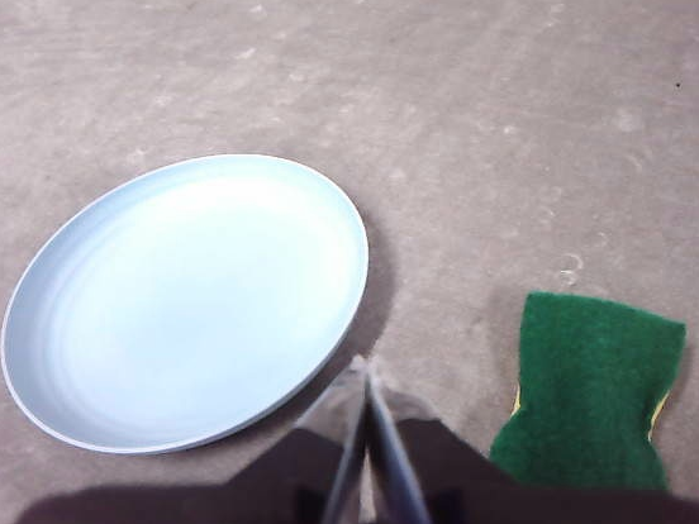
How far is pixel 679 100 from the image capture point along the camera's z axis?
1.245 ft

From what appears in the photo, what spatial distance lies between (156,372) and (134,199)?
131mm

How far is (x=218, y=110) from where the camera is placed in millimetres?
457

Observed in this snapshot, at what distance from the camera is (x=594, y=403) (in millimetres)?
226

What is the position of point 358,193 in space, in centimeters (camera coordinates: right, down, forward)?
(0.6, -4.5, 37.3)

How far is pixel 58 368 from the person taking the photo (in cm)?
30.3

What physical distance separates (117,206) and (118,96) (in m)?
0.167

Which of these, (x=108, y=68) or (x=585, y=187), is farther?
(x=108, y=68)

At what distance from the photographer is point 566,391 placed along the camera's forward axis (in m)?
0.231

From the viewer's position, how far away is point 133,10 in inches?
23.60

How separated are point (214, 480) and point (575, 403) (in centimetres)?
16.3

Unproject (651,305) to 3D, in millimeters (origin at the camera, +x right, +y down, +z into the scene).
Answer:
(152, 22, 284)

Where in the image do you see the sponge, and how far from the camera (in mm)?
[589,393], 229 mm

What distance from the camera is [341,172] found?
38.8cm

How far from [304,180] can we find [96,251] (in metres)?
0.135

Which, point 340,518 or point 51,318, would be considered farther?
point 51,318

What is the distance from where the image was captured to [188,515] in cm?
5.5

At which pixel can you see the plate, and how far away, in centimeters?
(190, 295), 33.1 centimeters

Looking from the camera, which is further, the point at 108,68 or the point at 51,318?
the point at 108,68
